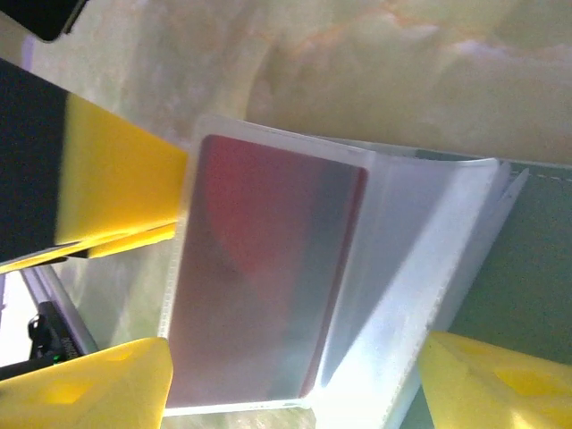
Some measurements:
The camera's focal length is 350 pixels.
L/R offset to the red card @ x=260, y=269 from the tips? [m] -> left by 0.010 m
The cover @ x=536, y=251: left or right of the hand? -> right
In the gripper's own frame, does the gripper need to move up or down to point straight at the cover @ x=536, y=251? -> up
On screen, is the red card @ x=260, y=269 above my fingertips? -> yes
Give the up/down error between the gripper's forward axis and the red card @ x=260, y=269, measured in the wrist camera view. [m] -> up by 0.015 m
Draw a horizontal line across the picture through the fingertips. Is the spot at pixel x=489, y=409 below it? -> yes
